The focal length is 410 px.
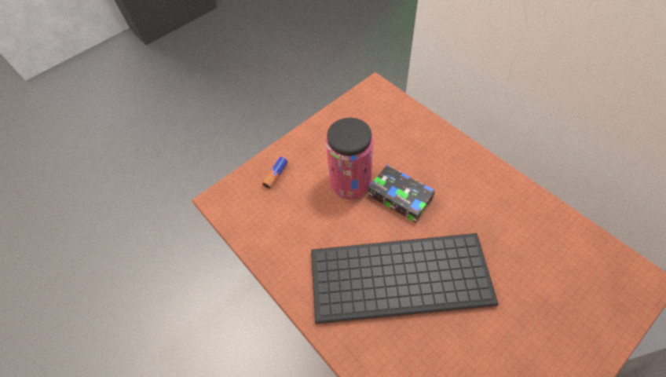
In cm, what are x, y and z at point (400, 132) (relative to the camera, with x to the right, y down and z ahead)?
(14.5, -12.1, 88.7)

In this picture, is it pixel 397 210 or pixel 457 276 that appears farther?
pixel 397 210

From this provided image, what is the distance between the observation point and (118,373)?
4.305 ft

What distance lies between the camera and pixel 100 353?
134.8 centimetres

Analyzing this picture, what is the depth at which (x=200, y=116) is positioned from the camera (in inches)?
74.41

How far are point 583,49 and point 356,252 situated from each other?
0.538m

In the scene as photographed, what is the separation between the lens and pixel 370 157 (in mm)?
716

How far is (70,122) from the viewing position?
1916 mm

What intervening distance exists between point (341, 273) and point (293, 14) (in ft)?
6.309

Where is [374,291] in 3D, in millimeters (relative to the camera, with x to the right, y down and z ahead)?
(69, 174, 689)

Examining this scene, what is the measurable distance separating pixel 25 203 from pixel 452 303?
177.9 cm

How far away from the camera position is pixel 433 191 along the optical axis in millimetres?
769

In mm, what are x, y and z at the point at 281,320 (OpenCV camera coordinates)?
(-172, 443, 1373)

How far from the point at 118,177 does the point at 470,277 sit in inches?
61.06

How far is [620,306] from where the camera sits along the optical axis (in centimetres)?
66.8

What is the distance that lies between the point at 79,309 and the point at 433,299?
51.79 inches

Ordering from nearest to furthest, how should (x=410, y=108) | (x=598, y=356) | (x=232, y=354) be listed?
1. (x=598, y=356)
2. (x=410, y=108)
3. (x=232, y=354)

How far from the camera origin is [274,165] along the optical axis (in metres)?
0.835

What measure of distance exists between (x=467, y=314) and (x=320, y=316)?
9.56 inches

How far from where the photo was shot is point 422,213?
2.556 feet

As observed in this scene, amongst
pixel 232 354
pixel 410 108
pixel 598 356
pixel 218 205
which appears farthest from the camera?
pixel 232 354
